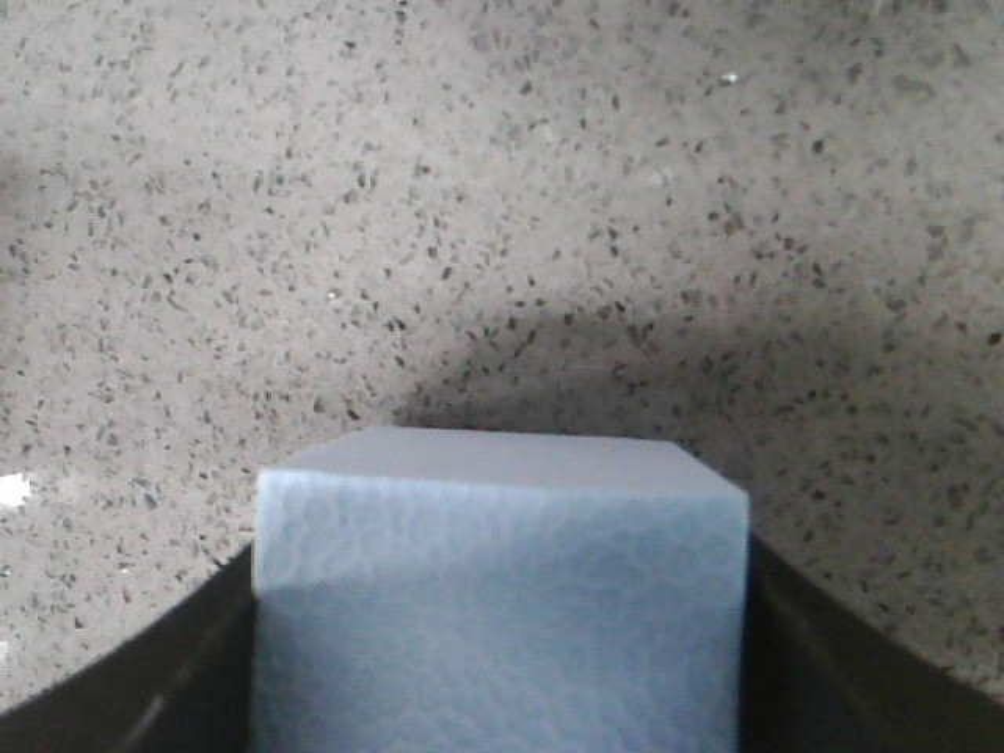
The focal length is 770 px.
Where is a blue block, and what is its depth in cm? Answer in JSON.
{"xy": [482, 592], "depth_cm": 9.2}
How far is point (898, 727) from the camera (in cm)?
6.4
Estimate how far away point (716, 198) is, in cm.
14.5
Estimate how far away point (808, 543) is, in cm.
14.5
